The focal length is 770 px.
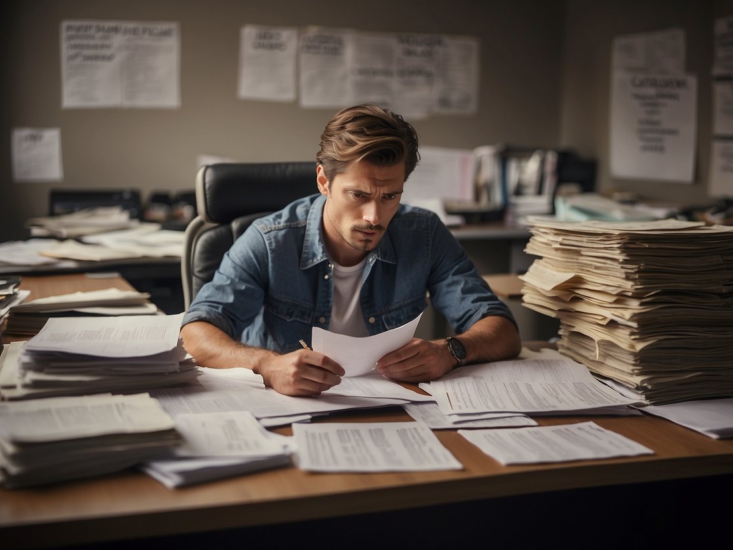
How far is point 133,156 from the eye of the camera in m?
3.26

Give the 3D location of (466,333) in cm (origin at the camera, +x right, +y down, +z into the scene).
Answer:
(20, 12, 153)

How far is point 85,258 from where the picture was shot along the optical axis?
7.84 feet

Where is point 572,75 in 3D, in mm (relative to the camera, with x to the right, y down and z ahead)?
(1008, -980, 3761)

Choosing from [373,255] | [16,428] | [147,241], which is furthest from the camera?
[147,241]

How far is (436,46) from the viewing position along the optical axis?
3.59 m

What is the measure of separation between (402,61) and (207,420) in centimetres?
277

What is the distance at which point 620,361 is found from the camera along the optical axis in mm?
1323

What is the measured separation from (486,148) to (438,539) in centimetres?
258

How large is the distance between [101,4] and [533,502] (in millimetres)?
2672

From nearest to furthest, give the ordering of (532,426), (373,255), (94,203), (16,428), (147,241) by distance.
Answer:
1. (16,428)
2. (532,426)
3. (373,255)
4. (147,241)
5. (94,203)

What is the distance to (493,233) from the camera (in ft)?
10.0

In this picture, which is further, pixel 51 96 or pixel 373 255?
pixel 51 96

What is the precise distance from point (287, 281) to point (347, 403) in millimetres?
539

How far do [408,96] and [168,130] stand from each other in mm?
1103

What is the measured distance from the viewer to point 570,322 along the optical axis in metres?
1.47

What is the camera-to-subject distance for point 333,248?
5.79ft

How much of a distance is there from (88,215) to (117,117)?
47cm

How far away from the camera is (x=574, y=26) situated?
3.72 m

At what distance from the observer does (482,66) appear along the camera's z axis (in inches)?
145

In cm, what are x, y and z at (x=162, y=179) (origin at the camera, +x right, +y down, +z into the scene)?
(-88, -41, 331)

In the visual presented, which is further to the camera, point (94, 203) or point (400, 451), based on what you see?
point (94, 203)

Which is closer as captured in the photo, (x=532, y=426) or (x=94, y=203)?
(x=532, y=426)
